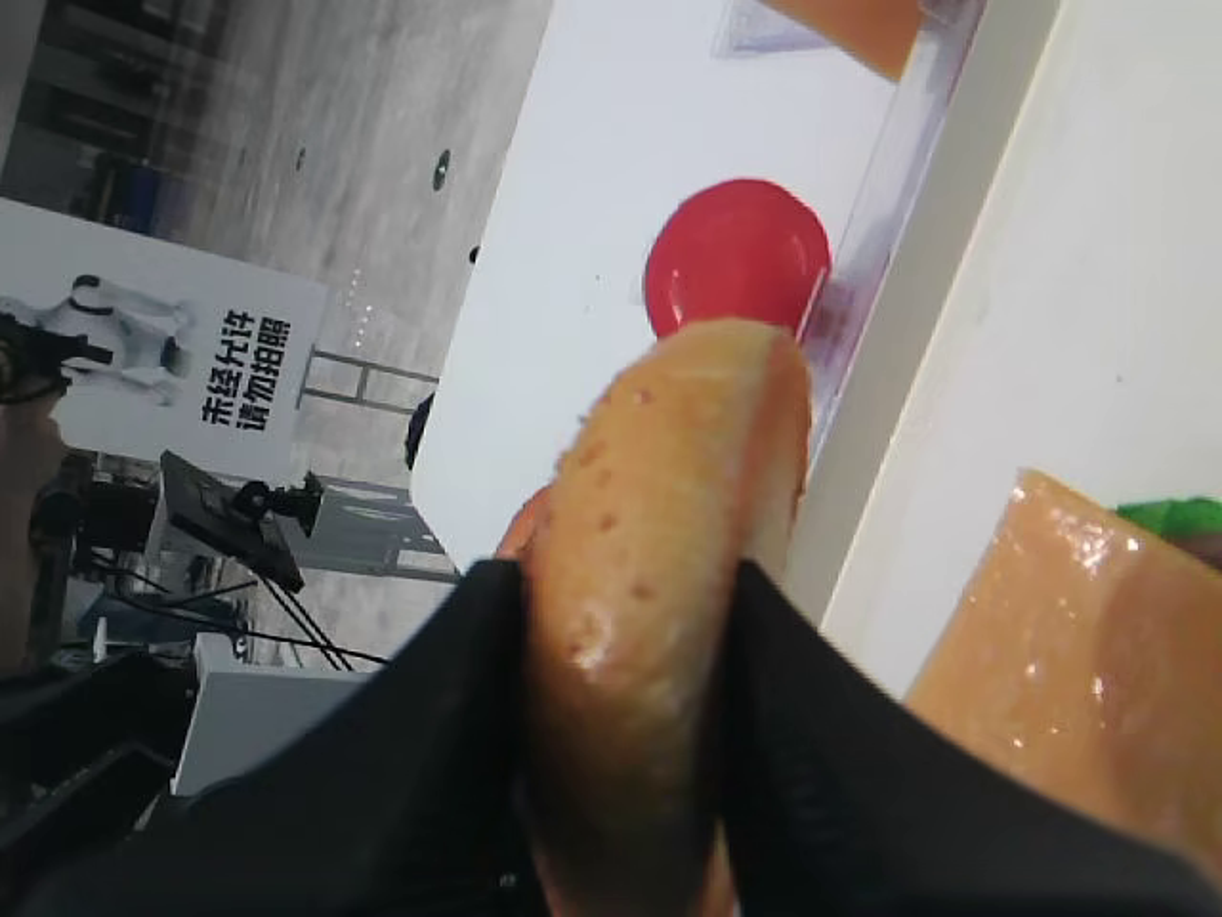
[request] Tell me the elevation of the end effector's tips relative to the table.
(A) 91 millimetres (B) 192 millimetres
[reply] B
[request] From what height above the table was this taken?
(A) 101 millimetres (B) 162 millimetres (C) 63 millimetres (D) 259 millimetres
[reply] D
